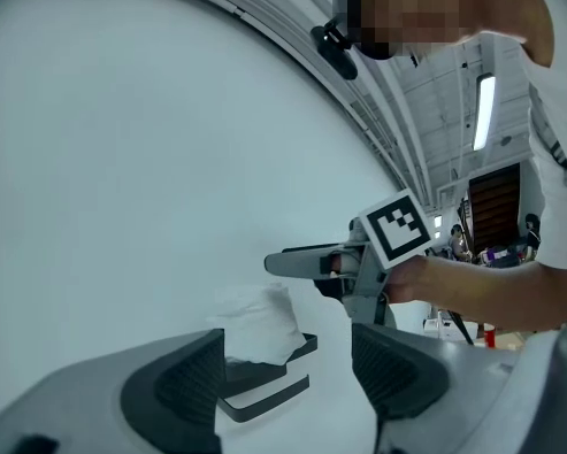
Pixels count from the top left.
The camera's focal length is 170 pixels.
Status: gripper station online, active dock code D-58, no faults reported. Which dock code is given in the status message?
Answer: D-58
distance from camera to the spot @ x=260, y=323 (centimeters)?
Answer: Roughly 20.5 cm from the viewpoint.
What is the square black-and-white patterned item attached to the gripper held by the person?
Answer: A fiducial marker
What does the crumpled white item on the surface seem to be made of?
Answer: It seems to be made of thin, soft material such as cloth or tissue paper.
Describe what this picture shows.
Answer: A person works with a hand-held gripper over a pale surface where a crumpled white item lies by a dark object, with another gripper's jaws in the foreground.
